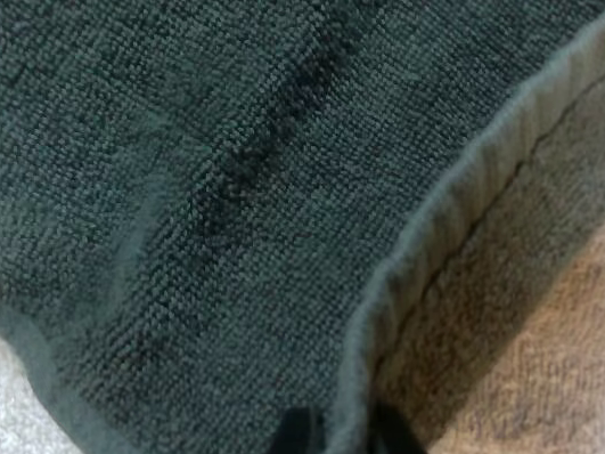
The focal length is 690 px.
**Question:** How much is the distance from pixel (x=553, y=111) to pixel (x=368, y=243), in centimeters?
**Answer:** roughly 4.5 cm

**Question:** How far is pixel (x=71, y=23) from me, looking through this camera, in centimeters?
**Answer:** roughly 17.0 cm

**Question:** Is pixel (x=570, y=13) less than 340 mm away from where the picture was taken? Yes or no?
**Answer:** yes

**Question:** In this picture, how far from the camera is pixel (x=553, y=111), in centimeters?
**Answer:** roughly 13.8 cm

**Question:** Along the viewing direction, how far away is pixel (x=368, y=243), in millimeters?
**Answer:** roughly 148 mm

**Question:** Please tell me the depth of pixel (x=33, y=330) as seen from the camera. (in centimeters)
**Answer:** roughly 15.8 cm

